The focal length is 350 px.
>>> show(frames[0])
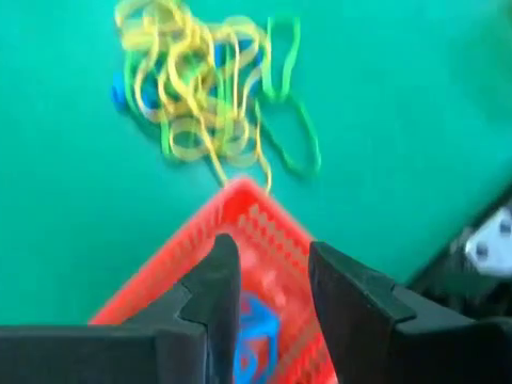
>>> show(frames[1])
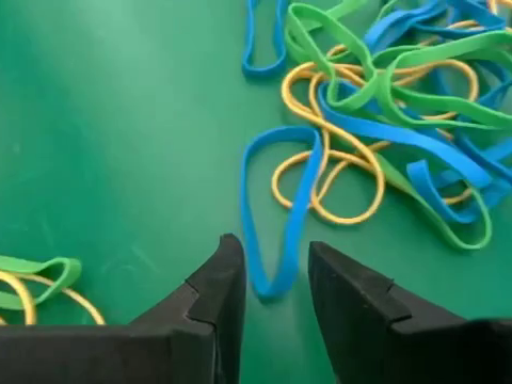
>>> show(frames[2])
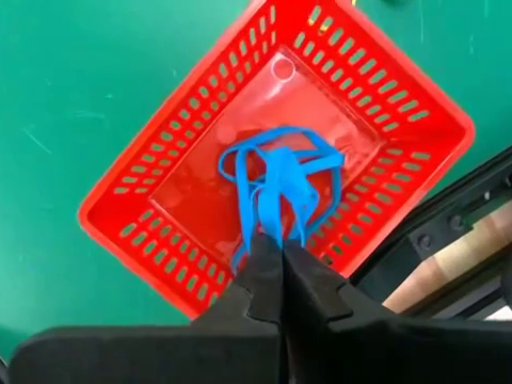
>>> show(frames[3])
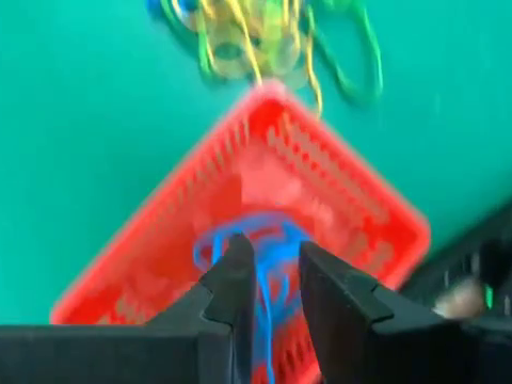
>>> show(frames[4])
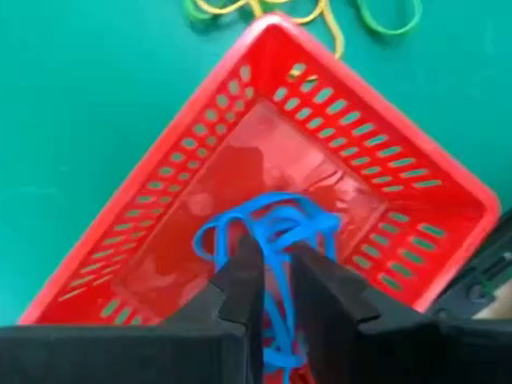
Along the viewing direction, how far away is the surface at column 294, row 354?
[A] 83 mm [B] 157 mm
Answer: B
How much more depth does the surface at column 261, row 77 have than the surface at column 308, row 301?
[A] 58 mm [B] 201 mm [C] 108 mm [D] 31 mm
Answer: A
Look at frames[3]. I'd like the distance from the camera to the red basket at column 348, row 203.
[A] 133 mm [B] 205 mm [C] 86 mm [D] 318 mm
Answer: B
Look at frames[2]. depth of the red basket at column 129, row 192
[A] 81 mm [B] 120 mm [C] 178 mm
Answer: C
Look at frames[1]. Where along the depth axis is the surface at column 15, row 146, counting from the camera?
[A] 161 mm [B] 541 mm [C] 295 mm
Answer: A
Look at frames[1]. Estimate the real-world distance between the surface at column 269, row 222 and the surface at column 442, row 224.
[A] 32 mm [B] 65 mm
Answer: B
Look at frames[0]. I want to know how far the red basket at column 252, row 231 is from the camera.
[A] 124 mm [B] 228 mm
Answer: B
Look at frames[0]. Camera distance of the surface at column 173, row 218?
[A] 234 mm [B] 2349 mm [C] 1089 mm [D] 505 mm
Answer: A
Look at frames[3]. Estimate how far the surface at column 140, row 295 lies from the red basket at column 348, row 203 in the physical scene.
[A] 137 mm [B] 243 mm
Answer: A
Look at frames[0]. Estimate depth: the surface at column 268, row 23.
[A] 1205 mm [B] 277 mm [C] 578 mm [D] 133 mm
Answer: B
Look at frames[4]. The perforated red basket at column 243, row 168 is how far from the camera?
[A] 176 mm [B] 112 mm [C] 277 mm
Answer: A
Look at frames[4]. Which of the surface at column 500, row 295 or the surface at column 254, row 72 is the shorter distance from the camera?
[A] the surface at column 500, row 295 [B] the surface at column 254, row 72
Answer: B
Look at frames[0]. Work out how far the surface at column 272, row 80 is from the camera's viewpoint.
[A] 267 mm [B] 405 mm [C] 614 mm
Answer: A
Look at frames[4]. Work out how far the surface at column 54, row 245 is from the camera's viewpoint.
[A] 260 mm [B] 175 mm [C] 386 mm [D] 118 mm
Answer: B
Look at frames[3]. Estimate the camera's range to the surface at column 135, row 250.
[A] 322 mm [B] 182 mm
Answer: B
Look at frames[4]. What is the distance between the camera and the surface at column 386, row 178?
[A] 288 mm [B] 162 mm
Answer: B
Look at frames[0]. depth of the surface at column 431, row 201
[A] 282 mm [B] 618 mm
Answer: A
